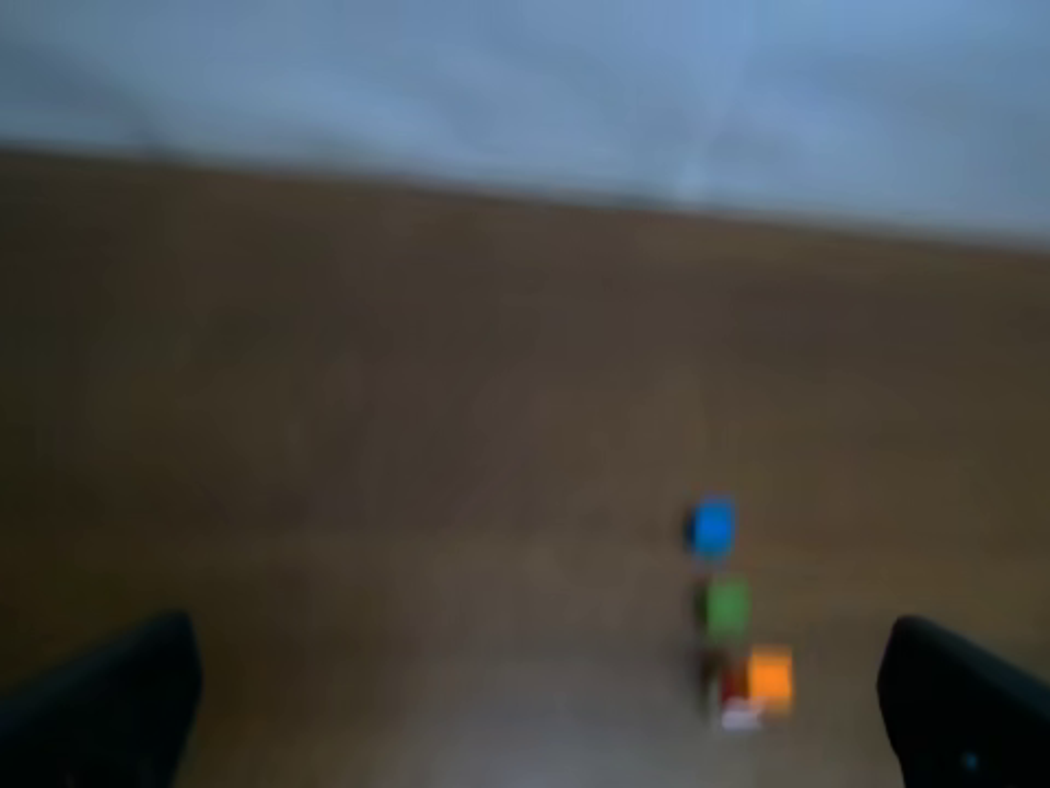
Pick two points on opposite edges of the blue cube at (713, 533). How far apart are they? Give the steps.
Real size: about 4.7 cm
Opposite edges: (713, 497), (713, 559)
Apparent size = 559 - 497 = 62 px
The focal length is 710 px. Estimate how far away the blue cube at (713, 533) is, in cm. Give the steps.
Distance = focal length * real size / apparent size = 710 * 4.7 / 62 = 53.8 cm
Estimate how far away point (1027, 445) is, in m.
0.650
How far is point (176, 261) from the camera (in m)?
0.613
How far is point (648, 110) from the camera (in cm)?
67.8
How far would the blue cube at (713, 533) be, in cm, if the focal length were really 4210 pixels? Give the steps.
Distance = focal length * real size / apparent size = 4210 * 4.7 / 62 = 319.1 cm
